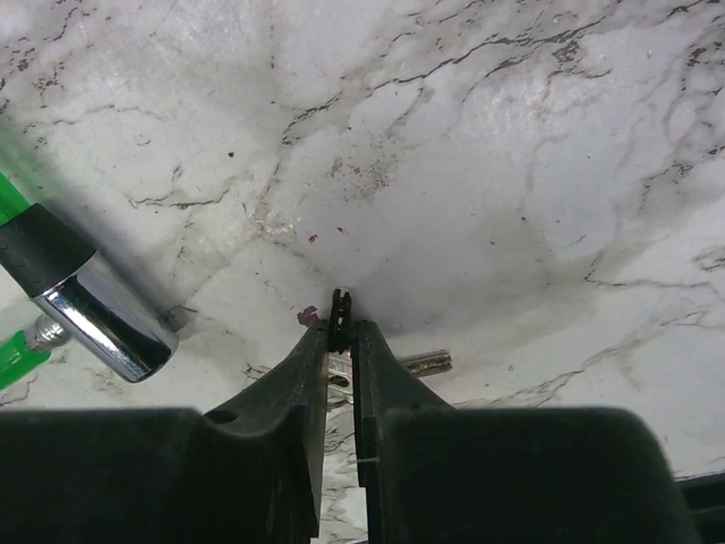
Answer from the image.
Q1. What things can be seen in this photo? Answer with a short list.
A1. black gripper jaws, small dark piece, flat silver metal piece, green items, shiny cylinder with black collar, marble-patterned surface

Q2. distance the silver key blade @ 425,363 and the point at 693,375
In inches, please. Answer in JSON.
A2. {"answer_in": 3.8}

Q3. Find the depth of the silver key blade @ 425,363. In inches, please. Answer in JSON.
A3. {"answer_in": 6.2}

Q4. How far from the point at 8,163 is the point at 489,177? In inches, please. Answer in JSON.
A4. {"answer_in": 5.3}

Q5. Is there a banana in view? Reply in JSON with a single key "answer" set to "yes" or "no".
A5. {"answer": "no"}

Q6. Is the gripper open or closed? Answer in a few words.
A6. nearly closed

Q7. What's the distance from my viewpoint to the point at 223,360? In inches, please. Answer in JSON.
A7. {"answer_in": 6.4}

